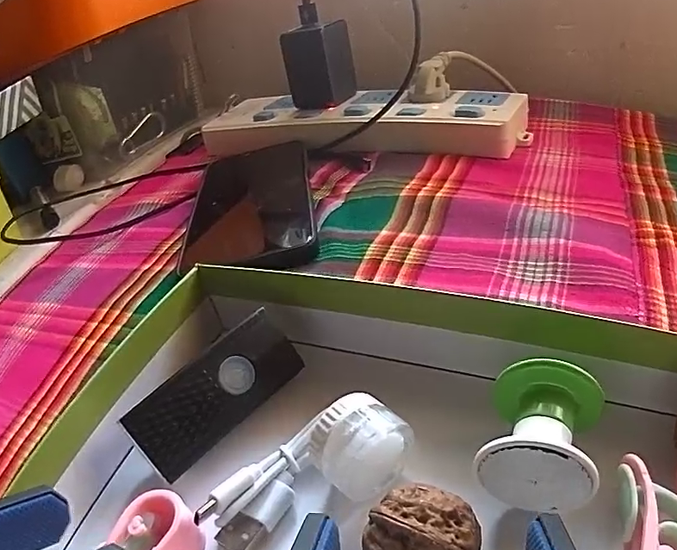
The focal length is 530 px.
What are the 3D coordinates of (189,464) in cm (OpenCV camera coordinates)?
(-5.1, 5.9, 16.1)

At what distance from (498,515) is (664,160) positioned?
0.293 meters

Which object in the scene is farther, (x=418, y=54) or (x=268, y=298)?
(x=418, y=54)

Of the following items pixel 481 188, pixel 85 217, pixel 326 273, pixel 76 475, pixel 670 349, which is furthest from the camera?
pixel 85 217

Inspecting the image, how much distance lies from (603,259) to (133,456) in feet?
0.707

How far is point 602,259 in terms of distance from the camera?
22.0 cm

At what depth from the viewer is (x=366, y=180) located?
0.328 metres

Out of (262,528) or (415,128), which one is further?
(415,128)

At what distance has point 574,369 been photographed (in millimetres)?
134

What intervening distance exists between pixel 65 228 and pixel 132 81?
182 mm

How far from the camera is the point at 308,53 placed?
0.378m

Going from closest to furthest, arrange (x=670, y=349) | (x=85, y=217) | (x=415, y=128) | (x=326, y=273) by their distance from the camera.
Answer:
(x=670, y=349) → (x=326, y=273) → (x=415, y=128) → (x=85, y=217)

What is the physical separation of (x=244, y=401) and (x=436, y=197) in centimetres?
16.6

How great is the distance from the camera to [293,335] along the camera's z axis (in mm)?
210

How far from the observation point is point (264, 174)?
34.7 centimetres

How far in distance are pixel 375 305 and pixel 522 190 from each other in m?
0.154

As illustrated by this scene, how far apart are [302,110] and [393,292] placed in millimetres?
277

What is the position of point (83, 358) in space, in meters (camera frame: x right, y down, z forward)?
(-0.131, 0.035, 0.246)

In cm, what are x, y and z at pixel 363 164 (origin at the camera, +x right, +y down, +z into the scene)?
(1.5, -7.5, 35.0)

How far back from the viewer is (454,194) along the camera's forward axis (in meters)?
0.293

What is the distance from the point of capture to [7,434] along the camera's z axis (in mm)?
215

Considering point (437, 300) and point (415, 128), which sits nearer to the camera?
point (437, 300)

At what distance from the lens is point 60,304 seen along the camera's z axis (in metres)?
0.296
